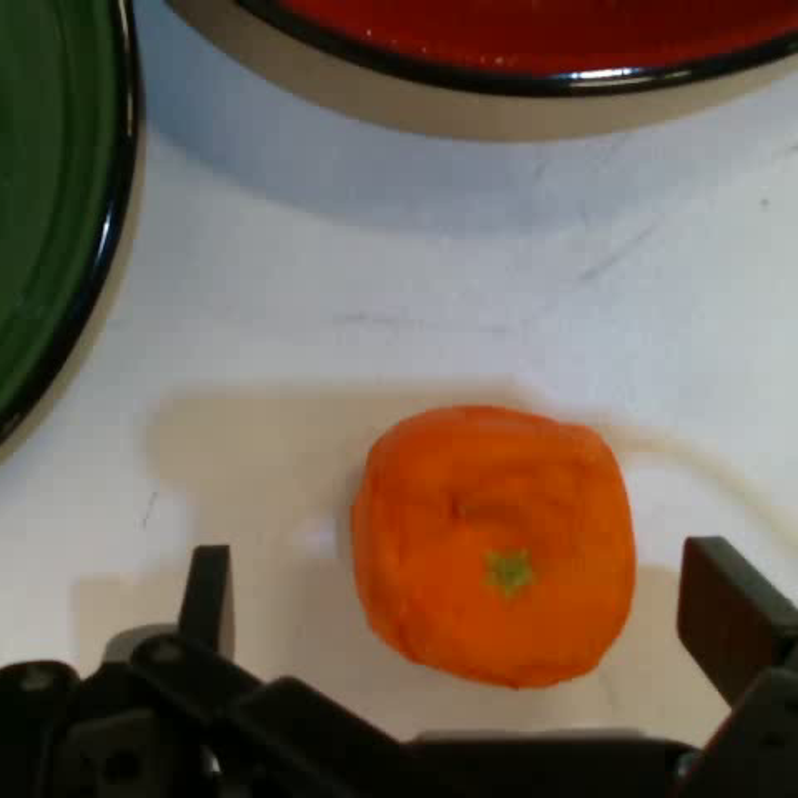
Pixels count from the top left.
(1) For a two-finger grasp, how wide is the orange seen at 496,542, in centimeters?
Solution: 5.7 centimeters
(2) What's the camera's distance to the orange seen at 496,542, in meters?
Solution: 0.199 meters
